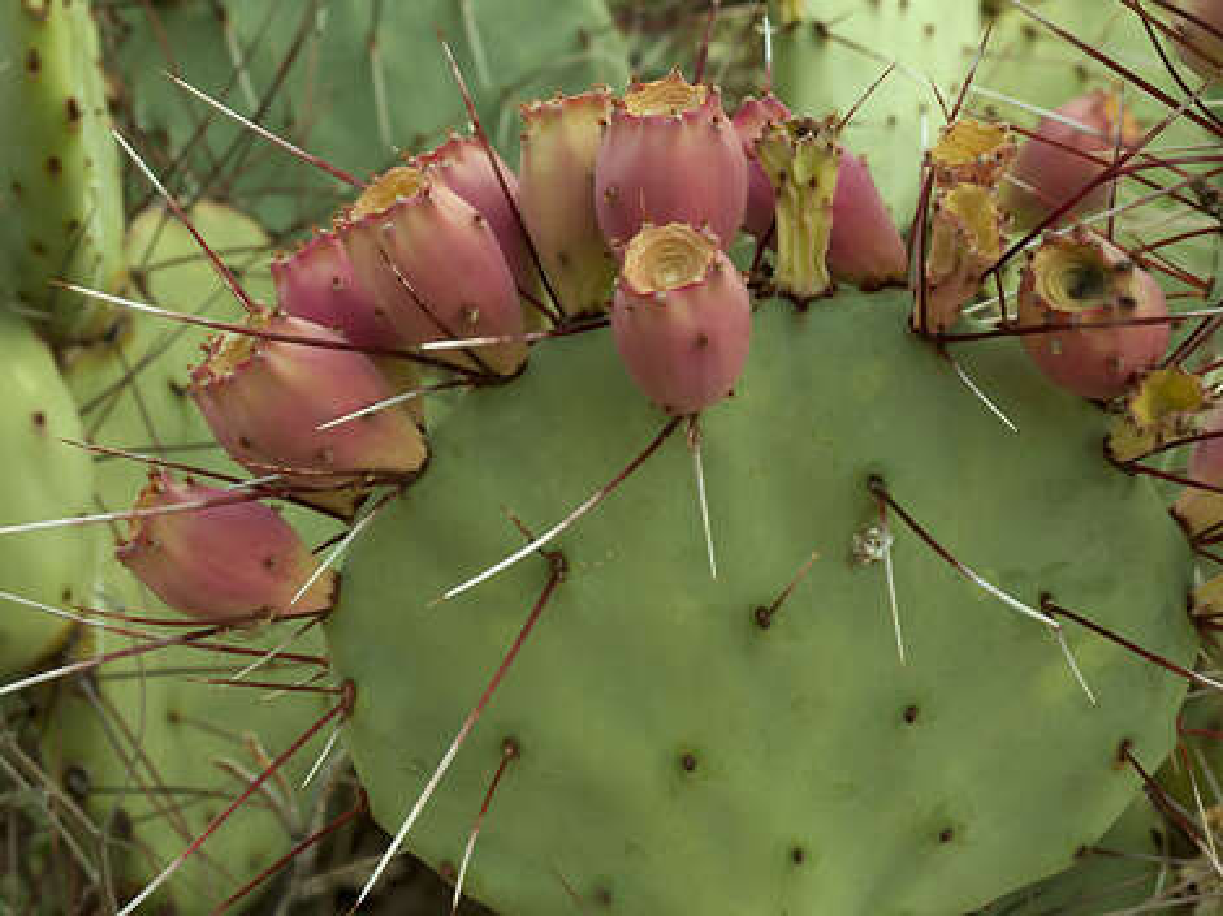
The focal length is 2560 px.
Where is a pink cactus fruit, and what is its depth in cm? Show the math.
Position in the image: (300, 402)
Opposite edges: (204, 360), (422, 464)
Size in pixels = √((422 - 204)² + (464 - 360)²) = 242 px
Physical size ≈ 3.9 cm
Distance = focal length × physical size / size in pixels = 2560 × 3.9 / 242 = 41.3 cm
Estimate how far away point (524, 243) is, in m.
0.433
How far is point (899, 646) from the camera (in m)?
0.418
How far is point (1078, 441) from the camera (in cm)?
43.2
